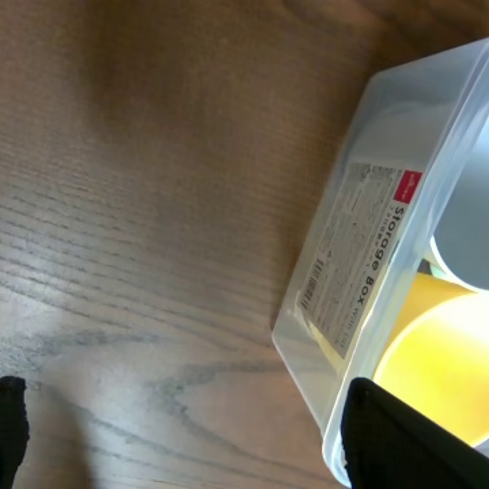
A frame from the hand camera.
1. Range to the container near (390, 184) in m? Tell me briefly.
Estimated at 0.178 meters.
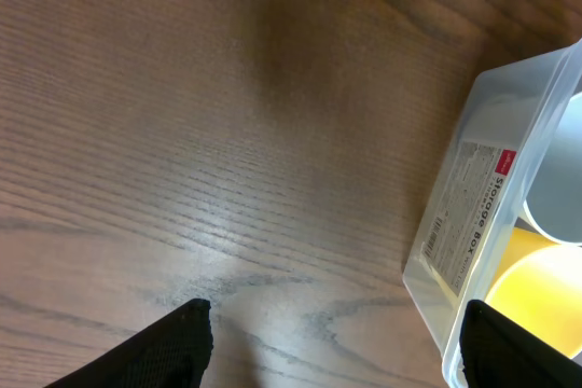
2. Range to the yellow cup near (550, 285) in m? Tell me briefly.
Estimated at 0.203 meters.
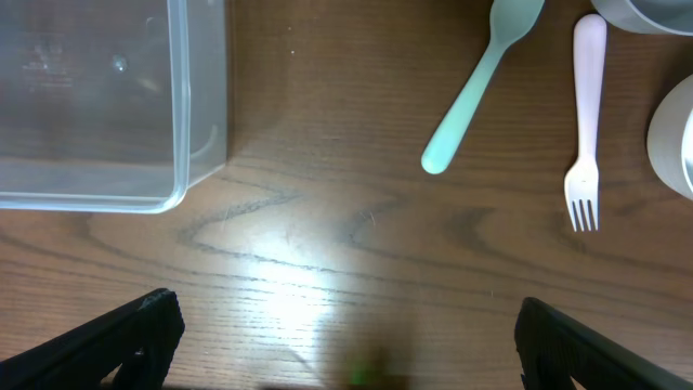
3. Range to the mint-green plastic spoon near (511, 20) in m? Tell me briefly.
Estimated at 0.249 meters.
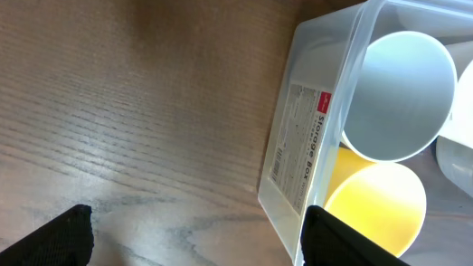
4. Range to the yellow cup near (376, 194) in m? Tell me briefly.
Estimated at 0.199 meters.
